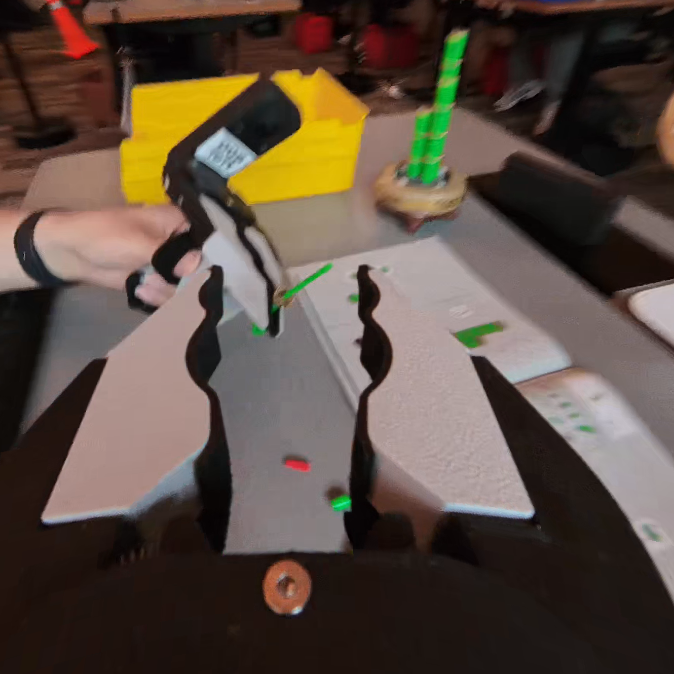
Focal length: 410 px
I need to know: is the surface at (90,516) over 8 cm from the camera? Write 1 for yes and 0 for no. 0
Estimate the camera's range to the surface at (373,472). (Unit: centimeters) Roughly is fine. 7 cm
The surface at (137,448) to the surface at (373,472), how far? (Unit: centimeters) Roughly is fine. 4 cm
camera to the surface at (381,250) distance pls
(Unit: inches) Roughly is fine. 18 in
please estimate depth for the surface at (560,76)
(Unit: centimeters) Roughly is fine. 223 cm
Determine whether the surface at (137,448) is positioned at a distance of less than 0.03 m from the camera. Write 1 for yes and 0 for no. 0
